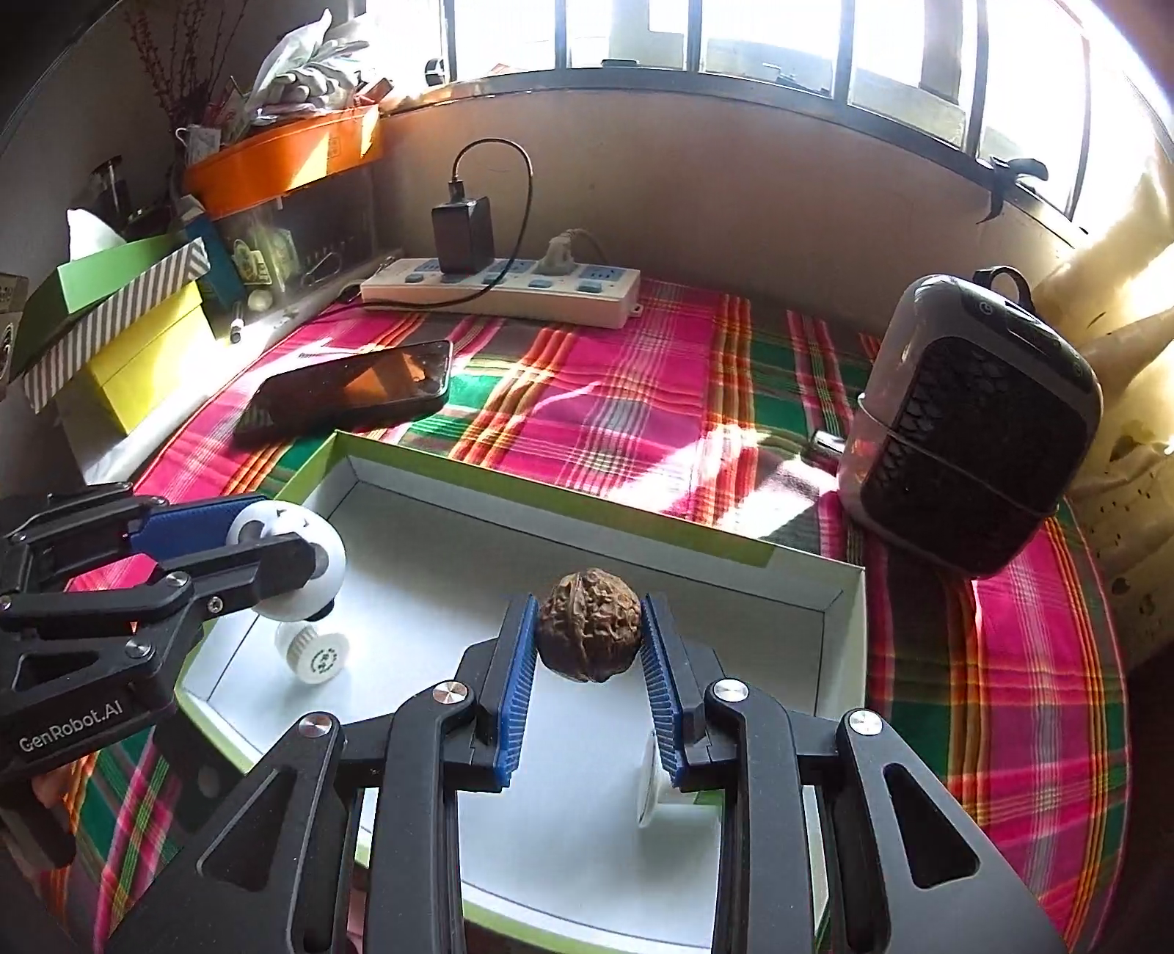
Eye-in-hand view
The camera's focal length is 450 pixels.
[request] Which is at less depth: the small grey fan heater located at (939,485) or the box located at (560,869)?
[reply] box
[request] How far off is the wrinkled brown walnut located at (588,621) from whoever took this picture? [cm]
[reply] 10.6
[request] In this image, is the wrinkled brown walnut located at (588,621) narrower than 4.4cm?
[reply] yes
